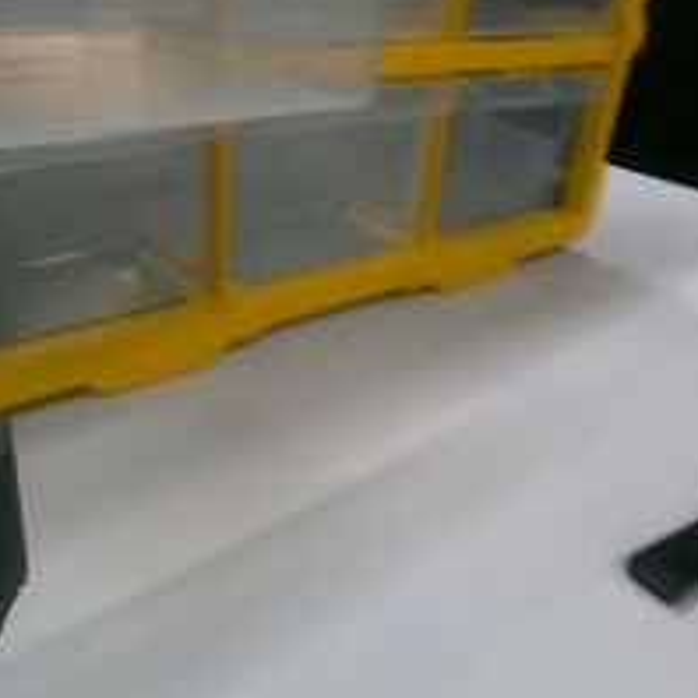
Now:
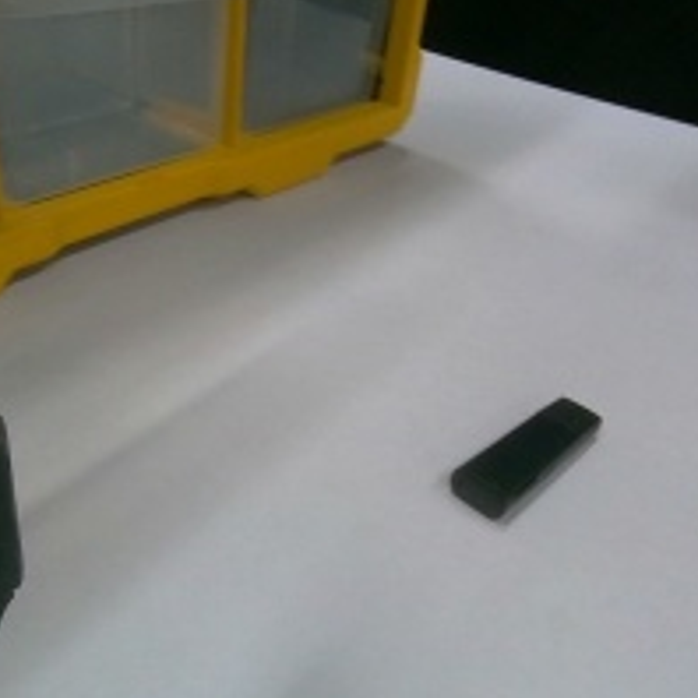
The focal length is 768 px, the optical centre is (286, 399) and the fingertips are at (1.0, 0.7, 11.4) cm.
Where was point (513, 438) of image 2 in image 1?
[693, 531]
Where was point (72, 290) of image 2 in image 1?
[276, 364]
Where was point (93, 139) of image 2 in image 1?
[295, 234]
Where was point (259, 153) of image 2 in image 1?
[446, 253]
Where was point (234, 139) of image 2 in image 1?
[425, 239]
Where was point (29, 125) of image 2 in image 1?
[245, 220]
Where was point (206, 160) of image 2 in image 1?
[398, 256]
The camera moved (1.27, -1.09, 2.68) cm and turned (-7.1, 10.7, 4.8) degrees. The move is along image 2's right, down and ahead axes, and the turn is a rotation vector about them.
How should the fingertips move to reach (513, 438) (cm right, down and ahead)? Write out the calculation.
Same point in image 1: (693, 531)
Lens distortion: small
With the camera's turn undone = (693, 531) rotated by (7.1, -10.7, -4.8) degrees = (526, 402)
Disparity in y = 402 - 438 = -36 px
Pixels from centre = 402 - 399 = 3 px
Depth = (focal length · move down - pixels from centre · move ahead) / disparity = (768 · (-1.09) - 3 · 2.68) / (-36) = (-837.12 - 8.04) / (-36) = -845.16 / (-36) = 23.5 cm
Right of the camera = (x - centre x) · depth / focal length = (513 - 286) · 23.5 / 768 = 6.9 cm
Down from the camera = (y - centre y) · depth / focal length = (438 - 399) · 23.5 / 768 = 1.2 cm
Offset = (right, down, depth) - fingertips = (6.9, 1.2, 23.5) - (1.0, 0.7, 11.4) = (5.9, 0.5, 12.1) cm
Between the fingers? no
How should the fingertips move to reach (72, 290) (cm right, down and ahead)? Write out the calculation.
Same point in image 1: (276, 364)
Lens distortion: small
With the camera's turn undone = (276, 364) rotated by (7.1, -10.7, -4.8) degrees = (122, 273)
Disparity in x = 122 - 72 = 50 px
Pixels from centre = 122 - 286 = -164 px
Depth = (focal length · move right - pixels from centre · move ahead) / disparity = (768 · 1.27 - (-164) · 2.68) / 50 = (975.36 - (-439.52)) / 50 = 1414.88 / 50 = 28.3 cm
Right of the camera = (x - centre x) · depth / focal length = (72 - 286) · 28.3 / 768 = -7.9 cm
Down from the camera = (y - centre y) · depth / focal length = (290 - 399) · 28.3 / 768 = -4.0 cm
Offset = (right, down, depth) - fingertips = (-7.9, -4.0, 28.3) - (1.0, 0.7, 11.4) = (-8.9, -4.7, 16.9) cm
Between the fingers? no
